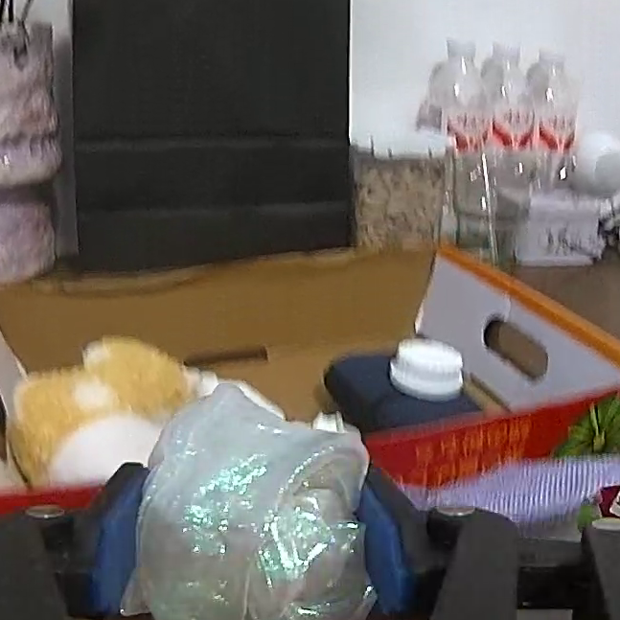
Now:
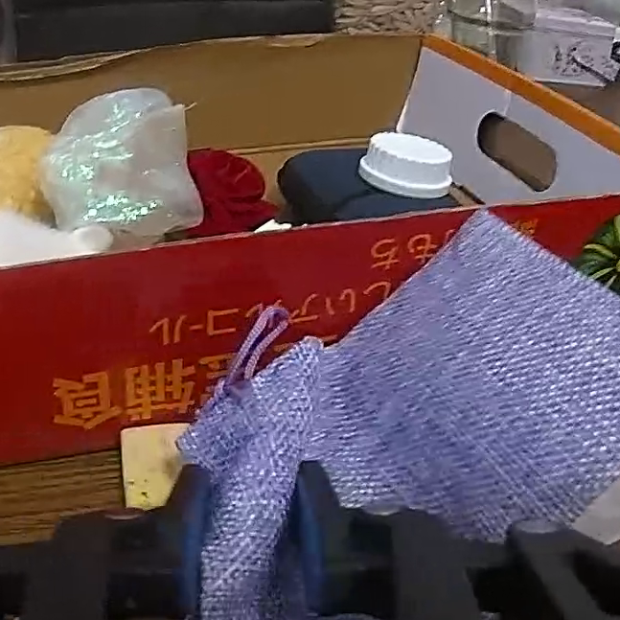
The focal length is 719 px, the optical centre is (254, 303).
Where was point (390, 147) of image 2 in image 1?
[414, 356]
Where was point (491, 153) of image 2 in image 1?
[495, 349]
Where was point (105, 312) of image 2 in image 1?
hidden
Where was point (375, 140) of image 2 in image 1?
[401, 349]
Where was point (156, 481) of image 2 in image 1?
hidden
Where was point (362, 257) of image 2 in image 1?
[408, 456]
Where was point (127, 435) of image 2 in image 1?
hidden
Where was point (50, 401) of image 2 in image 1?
hidden
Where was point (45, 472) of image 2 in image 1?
hidden
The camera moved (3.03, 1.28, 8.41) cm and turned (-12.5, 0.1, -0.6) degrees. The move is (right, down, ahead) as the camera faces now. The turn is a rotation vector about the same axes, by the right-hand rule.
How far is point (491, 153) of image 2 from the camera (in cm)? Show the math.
Same point in image 1: (495, 349)
Lens distortion: too large to triangulate
Depth ≈ 35.9 cm
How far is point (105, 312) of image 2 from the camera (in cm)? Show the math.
Same point in image 1: hidden, so can't triangulate
Depth ≈ 18.4 cm
